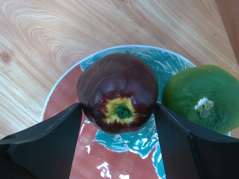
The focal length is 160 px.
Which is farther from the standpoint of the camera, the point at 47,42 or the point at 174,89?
the point at 47,42

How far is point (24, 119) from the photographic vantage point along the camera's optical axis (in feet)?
0.67

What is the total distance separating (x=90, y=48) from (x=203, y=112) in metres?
0.15

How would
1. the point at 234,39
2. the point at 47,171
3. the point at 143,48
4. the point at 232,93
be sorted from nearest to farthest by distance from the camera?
the point at 47,171 < the point at 232,93 < the point at 143,48 < the point at 234,39

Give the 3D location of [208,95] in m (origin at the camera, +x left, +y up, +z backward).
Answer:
(-0.073, -0.005, -0.132)

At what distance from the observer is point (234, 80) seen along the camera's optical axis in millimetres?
133

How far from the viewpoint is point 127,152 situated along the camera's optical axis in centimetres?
19.7

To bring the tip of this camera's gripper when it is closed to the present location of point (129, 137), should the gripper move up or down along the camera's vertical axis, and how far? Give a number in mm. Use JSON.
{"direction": "down", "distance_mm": 42}

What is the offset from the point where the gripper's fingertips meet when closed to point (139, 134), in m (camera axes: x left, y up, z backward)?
(-0.027, -0.039, -0.047)

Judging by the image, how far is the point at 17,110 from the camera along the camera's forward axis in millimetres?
205

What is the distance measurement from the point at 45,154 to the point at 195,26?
8.56 inches

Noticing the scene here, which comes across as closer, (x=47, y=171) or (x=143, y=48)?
(x=47, y=171)

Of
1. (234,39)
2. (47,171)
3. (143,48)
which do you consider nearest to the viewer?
(47,171)

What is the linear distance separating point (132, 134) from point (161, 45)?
0.12 metres

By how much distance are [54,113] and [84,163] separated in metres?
0.07

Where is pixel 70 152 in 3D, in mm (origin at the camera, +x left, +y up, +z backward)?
(36, -46, -117)

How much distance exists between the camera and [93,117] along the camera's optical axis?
123 millimetres

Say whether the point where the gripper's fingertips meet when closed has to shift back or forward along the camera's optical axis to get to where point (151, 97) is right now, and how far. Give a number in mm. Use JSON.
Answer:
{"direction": "back", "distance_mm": 26}

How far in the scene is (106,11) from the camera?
0.669ft

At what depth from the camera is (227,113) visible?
0.433 feet

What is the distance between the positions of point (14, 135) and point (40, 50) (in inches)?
6.01

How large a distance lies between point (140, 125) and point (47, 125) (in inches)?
2.68

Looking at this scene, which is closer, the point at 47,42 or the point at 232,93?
the point at 232,93

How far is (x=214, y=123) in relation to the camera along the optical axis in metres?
0.14

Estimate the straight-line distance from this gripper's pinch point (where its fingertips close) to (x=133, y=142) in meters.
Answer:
0.07

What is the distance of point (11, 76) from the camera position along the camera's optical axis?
20.4 centimetres

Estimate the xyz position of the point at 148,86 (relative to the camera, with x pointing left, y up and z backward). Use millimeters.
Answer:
(-22, 3, -123)
